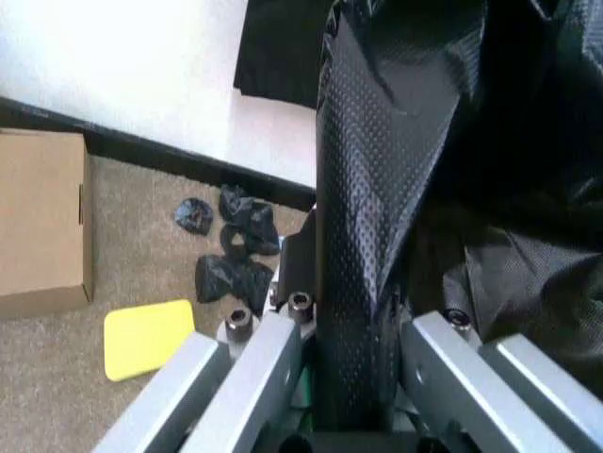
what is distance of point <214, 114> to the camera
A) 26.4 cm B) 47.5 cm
B) 47.5 cm
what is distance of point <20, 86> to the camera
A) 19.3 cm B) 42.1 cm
B) 42.1 cm
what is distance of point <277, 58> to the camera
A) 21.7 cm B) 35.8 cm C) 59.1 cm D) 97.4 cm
B) 35.8 cm
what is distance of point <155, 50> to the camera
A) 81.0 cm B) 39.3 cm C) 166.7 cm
B) 39.3 cm
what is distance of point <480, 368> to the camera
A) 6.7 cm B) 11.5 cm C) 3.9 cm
A) 6.7 cm
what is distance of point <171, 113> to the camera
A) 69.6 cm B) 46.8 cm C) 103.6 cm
B) 46.8 cm
